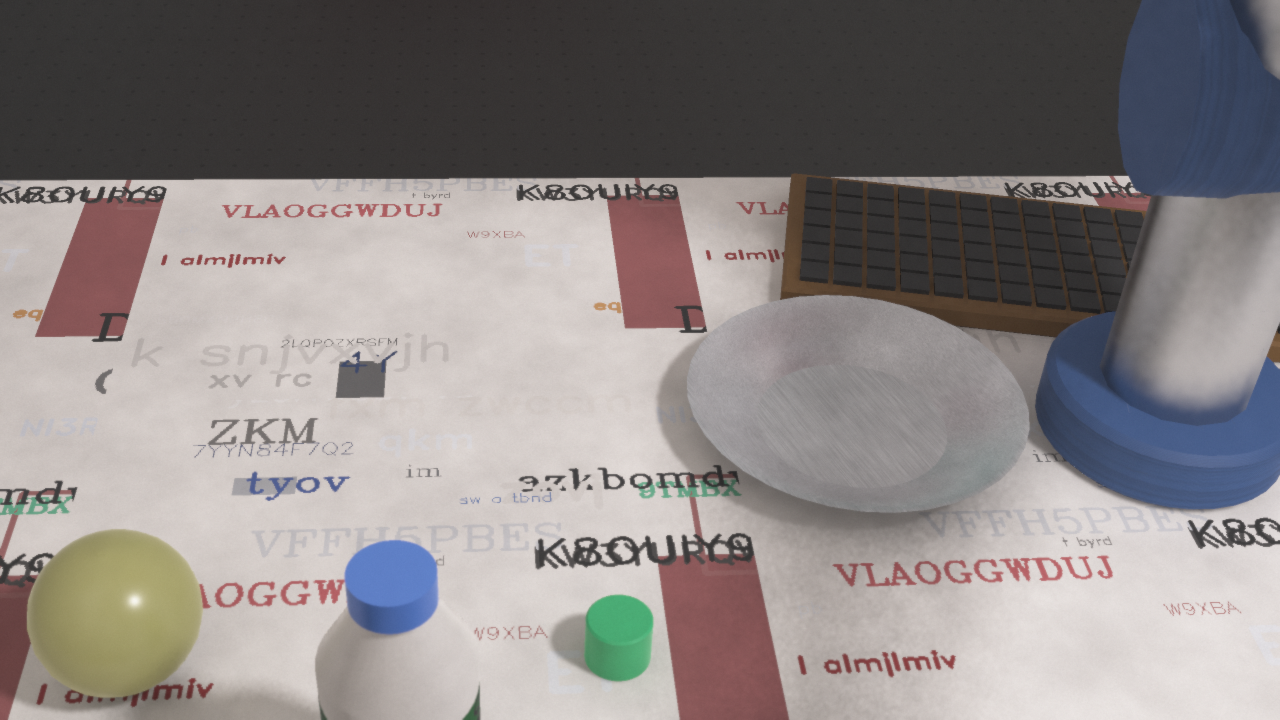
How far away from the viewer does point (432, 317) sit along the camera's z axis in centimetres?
82.4

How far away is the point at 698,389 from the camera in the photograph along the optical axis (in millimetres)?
751

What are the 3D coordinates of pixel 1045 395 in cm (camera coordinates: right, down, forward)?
(20.7, 1.8, 76.1)

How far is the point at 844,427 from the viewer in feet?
2.495

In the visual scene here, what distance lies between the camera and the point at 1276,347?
0.822m

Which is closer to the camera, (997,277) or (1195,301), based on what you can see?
(1195,301)

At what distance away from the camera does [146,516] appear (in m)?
0.691

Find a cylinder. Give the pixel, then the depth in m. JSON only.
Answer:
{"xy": [618, 637], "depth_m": 0.615}

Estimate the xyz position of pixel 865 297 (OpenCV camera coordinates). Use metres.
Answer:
(0.126, -0.035, 0.837)

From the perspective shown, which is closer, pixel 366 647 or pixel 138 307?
pixel 366 647

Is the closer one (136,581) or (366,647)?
(366,647)

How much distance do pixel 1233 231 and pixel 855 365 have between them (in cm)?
21.2

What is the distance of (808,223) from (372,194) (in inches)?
10.55

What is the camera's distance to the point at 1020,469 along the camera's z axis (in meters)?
0.748

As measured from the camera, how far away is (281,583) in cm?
66.2

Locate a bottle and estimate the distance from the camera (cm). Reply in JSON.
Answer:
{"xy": [397, 644], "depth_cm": 48.6}

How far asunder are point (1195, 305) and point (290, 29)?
8.817ft

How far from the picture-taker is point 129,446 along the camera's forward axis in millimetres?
728

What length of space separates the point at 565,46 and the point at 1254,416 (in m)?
2.506
